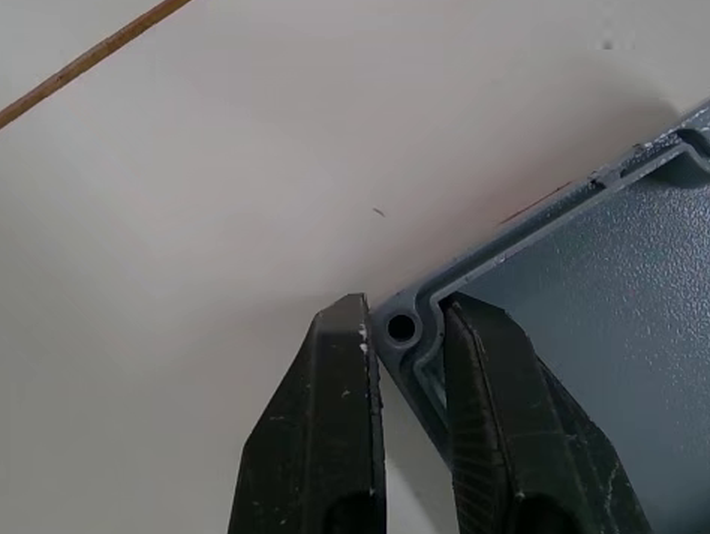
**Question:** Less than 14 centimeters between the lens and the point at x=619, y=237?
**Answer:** yes

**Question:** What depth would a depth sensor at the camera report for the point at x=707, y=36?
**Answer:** approximately 10.7 centimeters

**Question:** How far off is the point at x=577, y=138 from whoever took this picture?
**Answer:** approximately 10.8 centimeters

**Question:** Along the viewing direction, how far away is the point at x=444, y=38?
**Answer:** approximately 10.7 centimeters

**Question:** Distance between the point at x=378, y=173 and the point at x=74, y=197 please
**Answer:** approximately 5.7 centimeters

